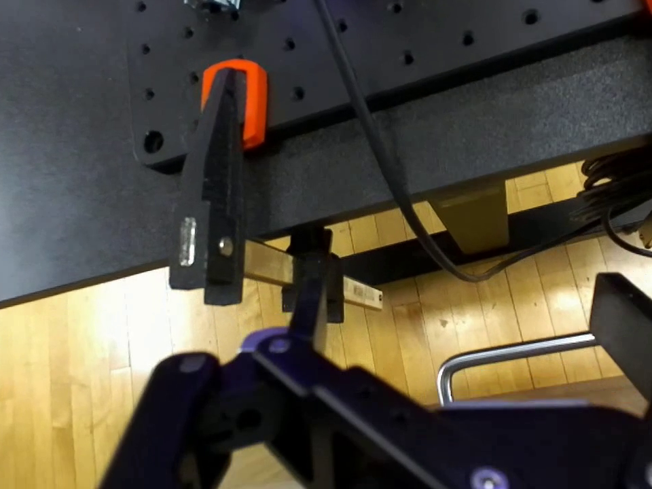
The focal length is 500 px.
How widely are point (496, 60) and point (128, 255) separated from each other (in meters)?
0.195

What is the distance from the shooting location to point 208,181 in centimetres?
19.7

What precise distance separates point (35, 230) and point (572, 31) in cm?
27.9

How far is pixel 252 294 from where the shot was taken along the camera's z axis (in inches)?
42.62

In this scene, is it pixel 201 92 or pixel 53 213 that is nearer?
pixel 201 92

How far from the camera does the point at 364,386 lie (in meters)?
0.095

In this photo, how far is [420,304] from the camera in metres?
0.947

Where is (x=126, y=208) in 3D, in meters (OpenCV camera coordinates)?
(-0.101, -0.018, 0.263)

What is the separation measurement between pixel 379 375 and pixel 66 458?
2.443 ft

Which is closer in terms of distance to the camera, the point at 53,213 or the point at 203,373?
the point at 203,373

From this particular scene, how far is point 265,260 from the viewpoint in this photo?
0.243m

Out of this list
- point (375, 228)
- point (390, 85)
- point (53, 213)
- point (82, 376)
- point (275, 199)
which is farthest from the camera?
point (82, 376)

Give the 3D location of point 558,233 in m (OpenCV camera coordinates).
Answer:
(0.393, -0.018, 0.815)

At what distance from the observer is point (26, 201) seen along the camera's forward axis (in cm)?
28.8

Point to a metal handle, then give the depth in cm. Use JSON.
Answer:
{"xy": [525, 350], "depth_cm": 23.8}

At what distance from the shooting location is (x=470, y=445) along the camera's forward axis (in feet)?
0.249

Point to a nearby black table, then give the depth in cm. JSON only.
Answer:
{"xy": [49, 169], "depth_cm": 28.7}

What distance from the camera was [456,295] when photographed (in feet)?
3.041

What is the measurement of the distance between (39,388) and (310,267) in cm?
119.5
